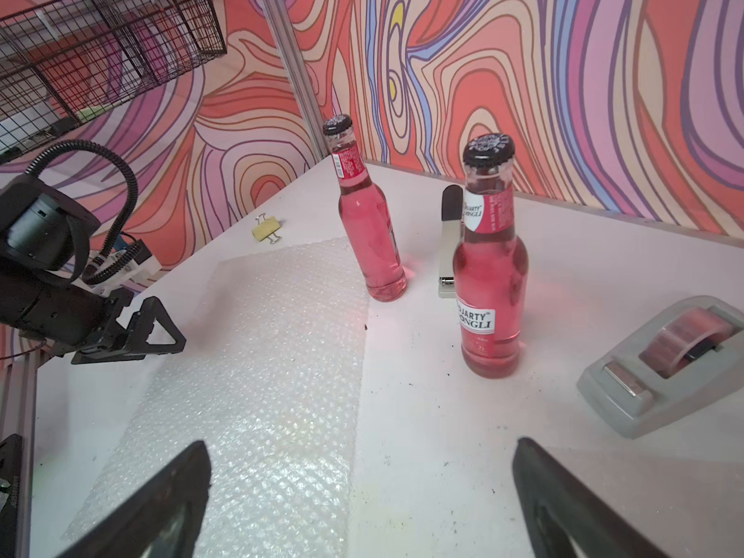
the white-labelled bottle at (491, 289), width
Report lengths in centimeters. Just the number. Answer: 5.2
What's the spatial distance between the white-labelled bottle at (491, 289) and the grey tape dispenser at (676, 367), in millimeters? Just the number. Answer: 159
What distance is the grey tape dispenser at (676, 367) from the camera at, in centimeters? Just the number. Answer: 24.1
